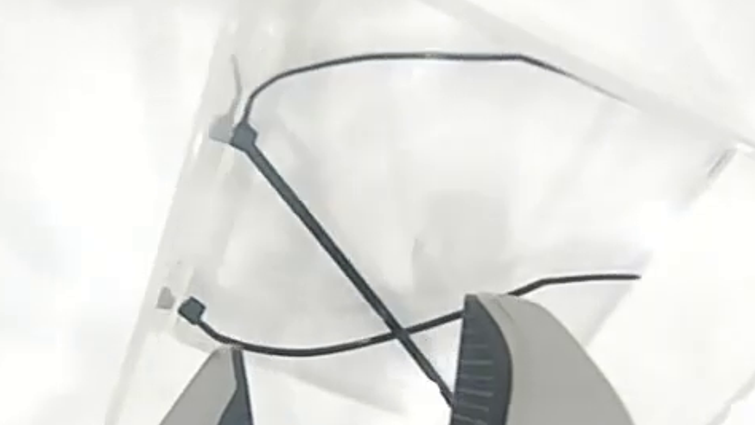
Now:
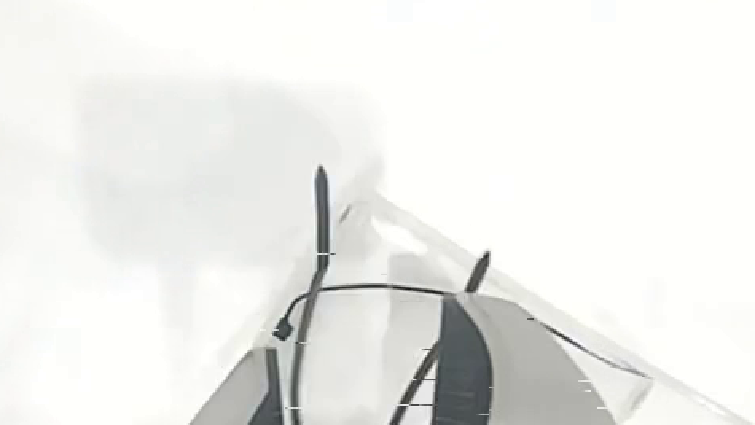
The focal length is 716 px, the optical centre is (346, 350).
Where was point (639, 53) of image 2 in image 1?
out of view
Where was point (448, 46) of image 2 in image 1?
out of view
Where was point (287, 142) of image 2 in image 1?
out of view
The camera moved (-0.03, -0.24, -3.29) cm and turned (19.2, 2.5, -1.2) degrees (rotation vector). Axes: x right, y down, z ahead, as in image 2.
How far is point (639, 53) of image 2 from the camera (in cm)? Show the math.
Match in image 1: out of view, so can't triangulate
Depth ≈ 15.4 cm
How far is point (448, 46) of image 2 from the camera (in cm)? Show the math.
Match in image 1: out of view, so can't triangulate
Depth ≈ 15.5 cm
